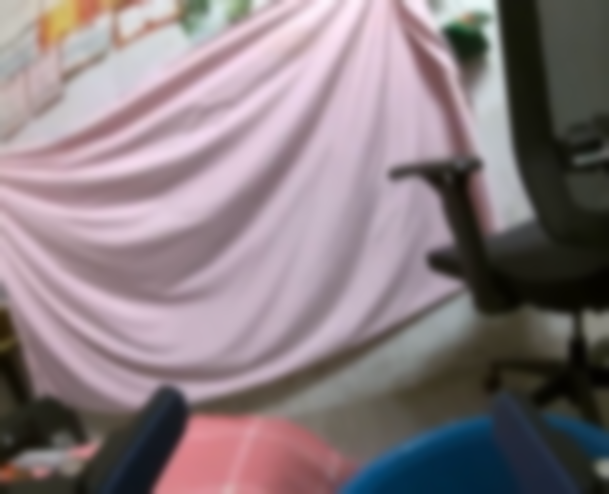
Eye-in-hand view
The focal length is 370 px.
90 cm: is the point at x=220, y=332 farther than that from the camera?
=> yes
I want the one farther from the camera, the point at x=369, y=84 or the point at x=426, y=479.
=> the point at x=369, y=84
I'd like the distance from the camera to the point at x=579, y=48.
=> approx. 37.5 cm
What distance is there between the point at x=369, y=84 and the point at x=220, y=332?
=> approx. 85.7 cm
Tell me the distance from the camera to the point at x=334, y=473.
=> approx. 34.8 cm
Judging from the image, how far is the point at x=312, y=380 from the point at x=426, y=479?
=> approx. 90.3 cm
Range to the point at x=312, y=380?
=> approx. 115.3 cm
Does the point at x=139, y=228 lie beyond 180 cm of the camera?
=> no
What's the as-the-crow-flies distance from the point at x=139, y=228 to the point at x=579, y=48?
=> approx. 114.4 cm
